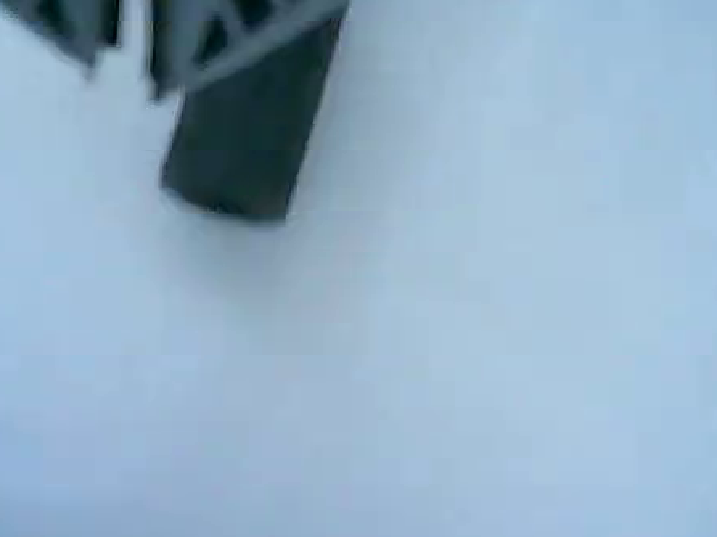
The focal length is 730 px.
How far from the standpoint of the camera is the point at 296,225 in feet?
0.810

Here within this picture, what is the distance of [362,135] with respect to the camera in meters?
0.249

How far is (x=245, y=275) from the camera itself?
0.245m

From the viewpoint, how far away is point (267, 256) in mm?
246

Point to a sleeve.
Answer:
(246, 135)

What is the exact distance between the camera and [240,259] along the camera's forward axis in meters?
0.245
